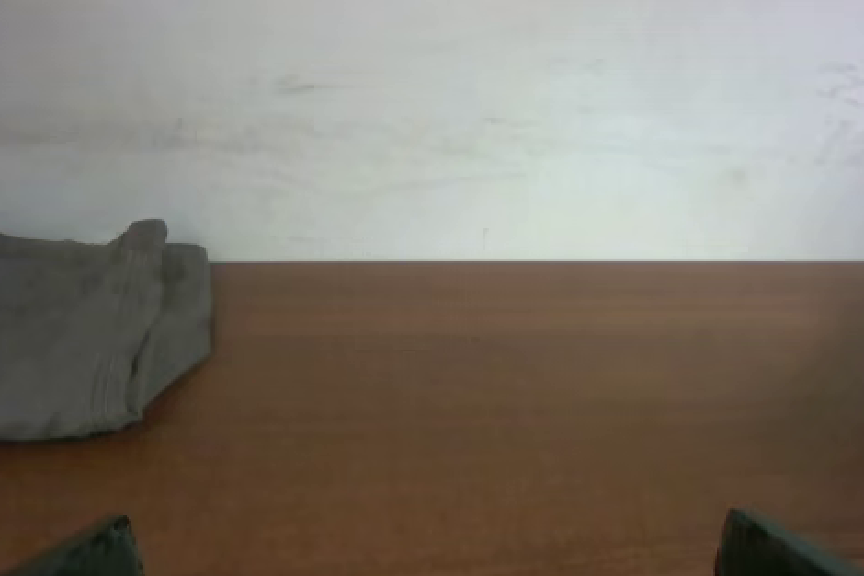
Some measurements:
* **sideways move to the grey cloth seen at 21,339:** Left: 29.0 centimeters.
* **forward TCP travel left to the grey cloth seen at 21,339:** 30.0 centimeters.
